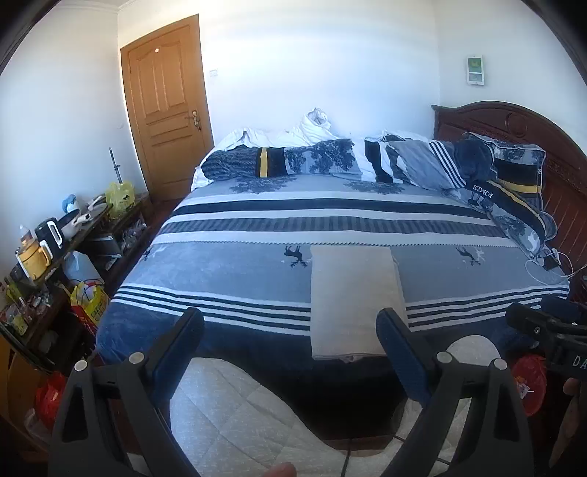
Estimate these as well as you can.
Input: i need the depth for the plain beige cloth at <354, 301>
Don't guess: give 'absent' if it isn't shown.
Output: 19.3 inches.
